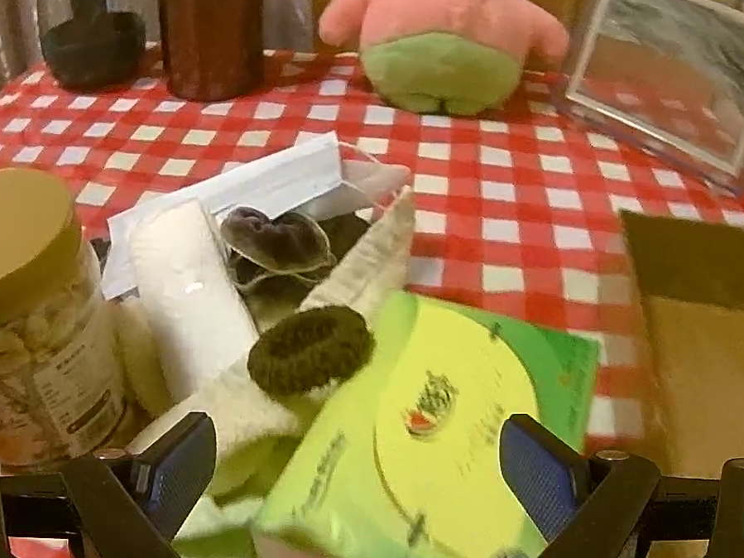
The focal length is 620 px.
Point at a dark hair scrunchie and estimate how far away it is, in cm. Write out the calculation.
Location: (310, 349)
Edges: (248, 372), (369, 330)
Size in pixels = √((369 - 248)² + (372 - 330)²) = 128 px
Real size ≈ 5.3 cm
Distance from the camera = focal length × real size / size in pixels = 620 × 5.3 / 128 = 25.7 cm
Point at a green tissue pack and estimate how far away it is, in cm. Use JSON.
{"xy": [433, 440], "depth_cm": 20.9}
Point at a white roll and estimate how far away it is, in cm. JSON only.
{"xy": [193, 292], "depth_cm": 30.4}
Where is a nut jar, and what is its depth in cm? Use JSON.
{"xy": [11, 317], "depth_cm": 21.6}
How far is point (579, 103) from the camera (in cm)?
57.5
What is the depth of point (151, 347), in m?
0.306
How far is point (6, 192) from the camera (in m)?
0.246
